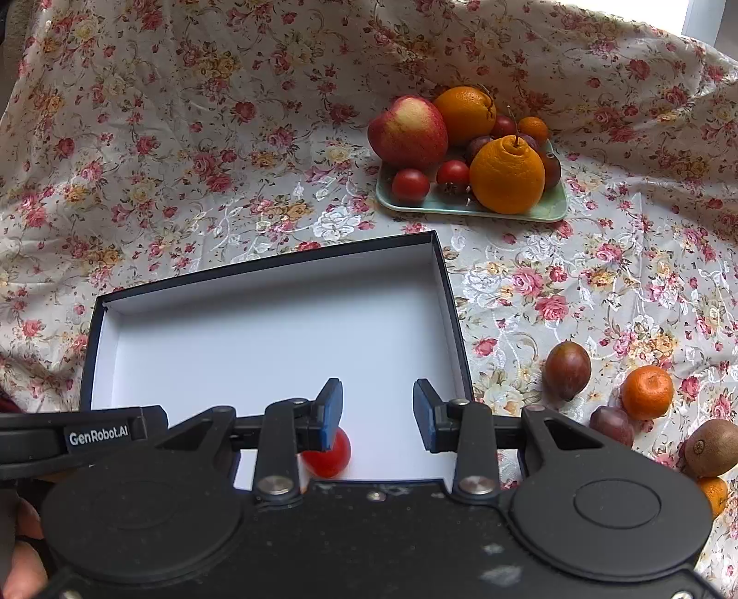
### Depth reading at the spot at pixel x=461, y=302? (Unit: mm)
261

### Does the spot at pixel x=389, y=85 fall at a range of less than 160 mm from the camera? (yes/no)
no

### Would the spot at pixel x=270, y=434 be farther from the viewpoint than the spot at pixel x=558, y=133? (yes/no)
no

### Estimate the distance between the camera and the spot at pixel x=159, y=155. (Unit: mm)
306

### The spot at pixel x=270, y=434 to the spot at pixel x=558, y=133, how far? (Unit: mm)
410

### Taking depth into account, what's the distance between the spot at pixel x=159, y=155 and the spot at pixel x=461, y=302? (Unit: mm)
356

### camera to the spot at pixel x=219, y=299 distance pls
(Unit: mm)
278

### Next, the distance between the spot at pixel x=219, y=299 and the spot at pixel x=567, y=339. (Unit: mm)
289

